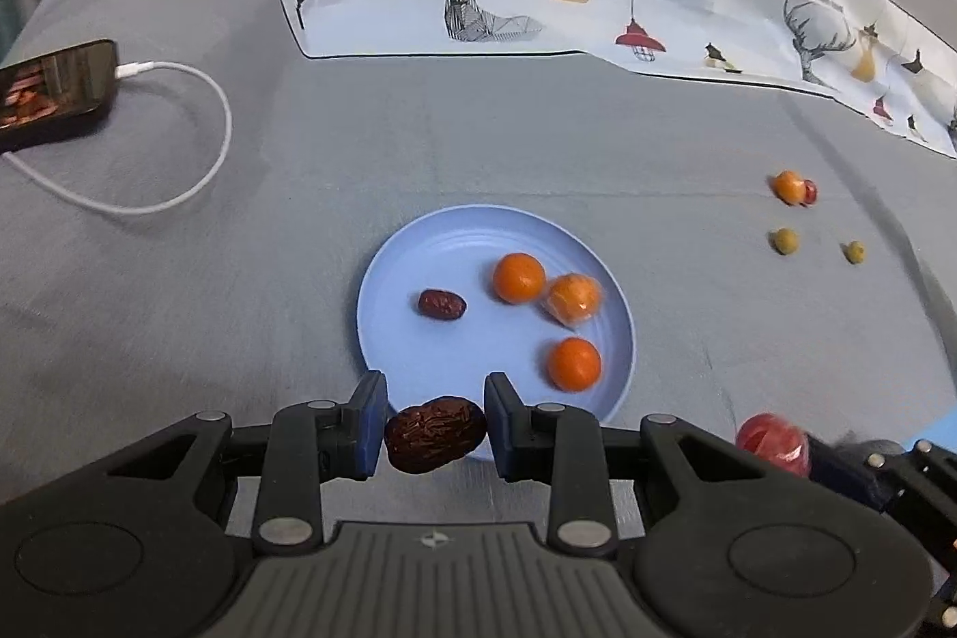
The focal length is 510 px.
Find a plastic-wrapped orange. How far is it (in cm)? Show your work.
Pixel: (573, 298)
Endpoints: (546, 291), (599, 307)
Size in pixels = √((599 − 546)² + (307 − 291)²) = 55 px
True size ≈ 4.0 cm
Distance from the camera = focal length × true size ÷ size in pixels = 510 × 4.0 ÷ 55 = 37.1 cm
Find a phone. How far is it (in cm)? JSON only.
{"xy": [17, 102], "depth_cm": 19.8}
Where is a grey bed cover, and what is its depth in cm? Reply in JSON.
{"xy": [249, 317], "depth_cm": 28.9}
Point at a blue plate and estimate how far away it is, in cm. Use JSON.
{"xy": [386, 276], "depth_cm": 35.3}
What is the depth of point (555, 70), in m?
0.54
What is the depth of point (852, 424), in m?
0.33
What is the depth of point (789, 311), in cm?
39.9
